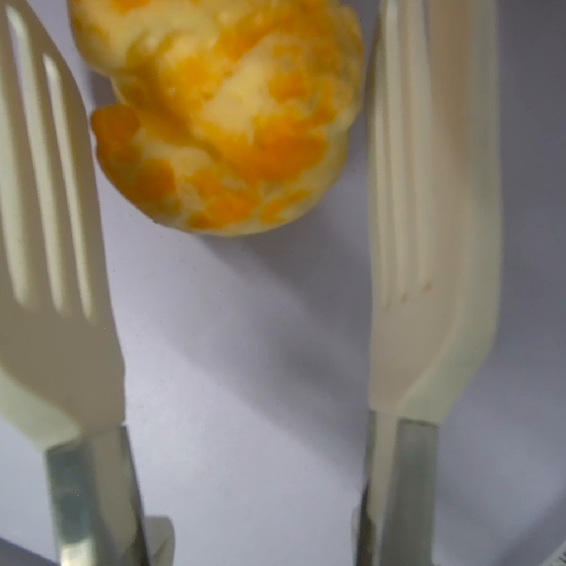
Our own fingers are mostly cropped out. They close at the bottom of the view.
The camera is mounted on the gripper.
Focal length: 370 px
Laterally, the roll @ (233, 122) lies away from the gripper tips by 7 millimeters left.
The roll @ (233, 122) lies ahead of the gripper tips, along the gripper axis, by 21 millimeters.
